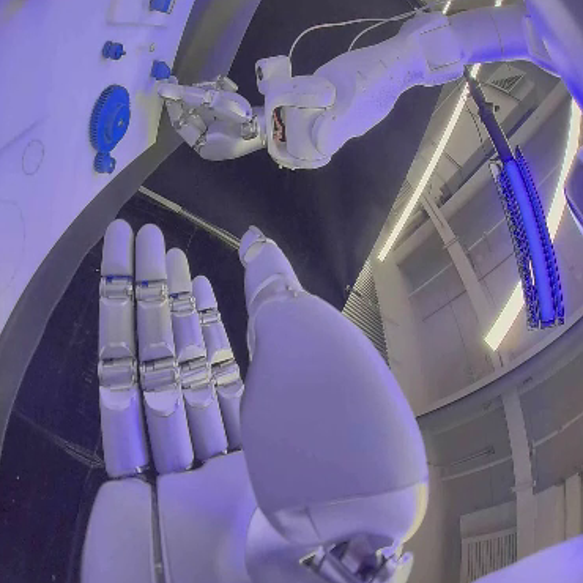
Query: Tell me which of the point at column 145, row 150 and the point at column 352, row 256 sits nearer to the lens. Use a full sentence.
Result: Of the point at column 352, row 256 and the point at column 145, row 150, the one nearer the lens is the point at column 145, row 150.
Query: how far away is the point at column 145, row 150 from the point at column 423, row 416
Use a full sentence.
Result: A straight line from the point at column 423, row 416 to the point at column 145, row 150 would be 2.36 meters long.
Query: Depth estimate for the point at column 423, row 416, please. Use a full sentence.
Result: By my estimate, the point at column 423, row 416 is 1.69 meters from the camera.
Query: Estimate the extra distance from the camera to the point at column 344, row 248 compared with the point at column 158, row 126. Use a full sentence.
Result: With the point at column 158, row 126 set to zero depth, the point at column 344, row 248 sits at 1.05 meters.
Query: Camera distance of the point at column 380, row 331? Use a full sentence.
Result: The distance from the camera to the point at column 380, row 331 is 1.77 meters.
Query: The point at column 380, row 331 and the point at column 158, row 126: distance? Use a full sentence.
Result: In the real scene, the point at column 380, row 331 and the point at column 158, row 126 are separated by 1.87 meters, point to point.
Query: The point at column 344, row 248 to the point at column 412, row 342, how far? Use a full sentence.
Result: The point at column 344, row 248 and the point at column 412, row 342 are 1.50 meters apart.
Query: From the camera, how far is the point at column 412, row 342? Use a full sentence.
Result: Along the camera's viewing axis, the point at column 412, row 342 is 2.18 meters out.
